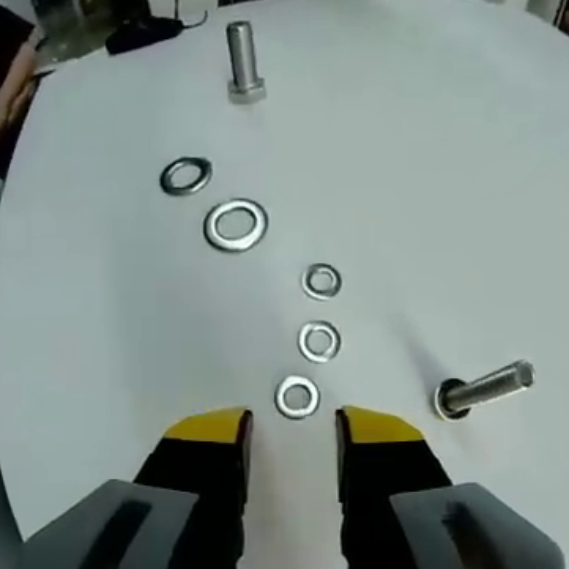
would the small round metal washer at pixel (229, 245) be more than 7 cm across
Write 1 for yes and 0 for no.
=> 0
